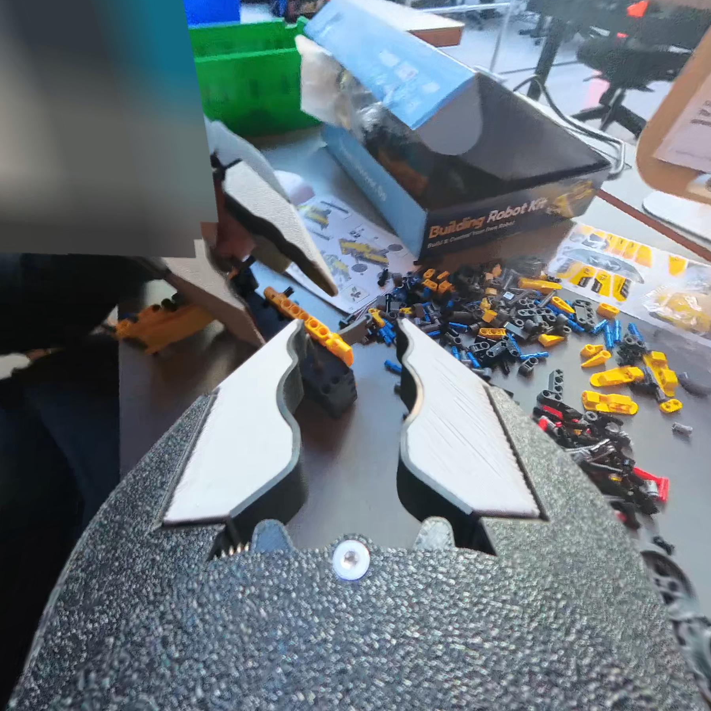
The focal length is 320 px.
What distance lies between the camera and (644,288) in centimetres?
31.7

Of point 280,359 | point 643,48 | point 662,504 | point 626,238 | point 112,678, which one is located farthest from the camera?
point 643,48

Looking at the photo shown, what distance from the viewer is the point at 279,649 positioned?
0.042m

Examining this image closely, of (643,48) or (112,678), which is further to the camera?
(643,48)

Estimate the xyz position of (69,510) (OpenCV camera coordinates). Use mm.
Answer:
(-245, 133, 273)

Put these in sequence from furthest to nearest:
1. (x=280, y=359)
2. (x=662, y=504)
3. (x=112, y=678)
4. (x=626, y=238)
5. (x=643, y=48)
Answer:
(x=643, y=48) → (x=626, y=238) → (x=662, y=504) → (x=280, y=359) → (x=112, y=678)

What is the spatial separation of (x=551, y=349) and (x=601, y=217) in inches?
9.59

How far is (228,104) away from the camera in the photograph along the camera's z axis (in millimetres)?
476

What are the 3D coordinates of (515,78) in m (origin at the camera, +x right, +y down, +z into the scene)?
(1.485, -2.561, 2.961)

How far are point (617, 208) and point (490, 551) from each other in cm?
51.3

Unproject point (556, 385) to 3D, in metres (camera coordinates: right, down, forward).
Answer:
(0.154, 0.023, 0.245)

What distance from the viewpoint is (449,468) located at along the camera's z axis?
71 millimetres

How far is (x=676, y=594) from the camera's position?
0.539 feet

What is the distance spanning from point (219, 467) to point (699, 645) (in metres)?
0.233

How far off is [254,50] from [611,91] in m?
2.239

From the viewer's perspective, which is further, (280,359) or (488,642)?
(280,359)

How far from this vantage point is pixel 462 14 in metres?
3.368

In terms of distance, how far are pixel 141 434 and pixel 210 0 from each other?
85.4cm

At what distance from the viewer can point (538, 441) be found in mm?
78

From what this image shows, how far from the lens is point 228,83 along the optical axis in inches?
17.98

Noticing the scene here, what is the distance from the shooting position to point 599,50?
170.4 cm

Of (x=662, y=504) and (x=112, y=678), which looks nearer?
(x=112, y=678)

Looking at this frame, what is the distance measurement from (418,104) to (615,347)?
25.7 centimetres
